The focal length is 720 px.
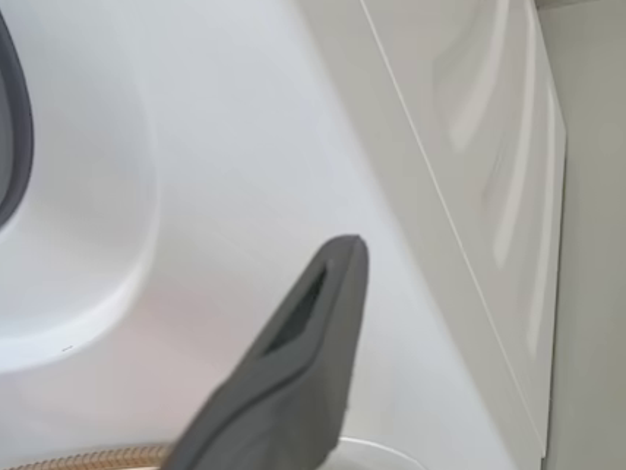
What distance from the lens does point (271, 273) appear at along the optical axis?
344mm

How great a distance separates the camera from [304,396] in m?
0.084

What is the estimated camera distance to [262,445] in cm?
7.6

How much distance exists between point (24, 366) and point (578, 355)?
0.374 metres

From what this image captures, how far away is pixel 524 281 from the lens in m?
0.478

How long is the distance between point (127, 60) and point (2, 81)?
7.6 centimetres

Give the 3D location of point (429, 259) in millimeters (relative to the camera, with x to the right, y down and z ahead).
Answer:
(53, 13, 328)

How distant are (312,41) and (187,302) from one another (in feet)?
0.562

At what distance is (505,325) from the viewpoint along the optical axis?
42.6 centimetres

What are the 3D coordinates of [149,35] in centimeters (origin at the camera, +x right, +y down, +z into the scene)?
(-5.7, -7.1, 26.8)

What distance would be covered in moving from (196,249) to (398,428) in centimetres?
15.7

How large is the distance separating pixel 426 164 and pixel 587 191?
0.391 meters

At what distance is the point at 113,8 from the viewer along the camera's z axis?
267mm

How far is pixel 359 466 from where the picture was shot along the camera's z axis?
1.488 ft

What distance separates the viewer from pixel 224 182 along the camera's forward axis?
0.310 m

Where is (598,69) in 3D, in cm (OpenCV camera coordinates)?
(33.5, -19.1, 78.9)

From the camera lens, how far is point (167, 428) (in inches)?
19.03

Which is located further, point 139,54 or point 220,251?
point 220,251

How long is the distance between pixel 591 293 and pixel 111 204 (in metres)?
0.393
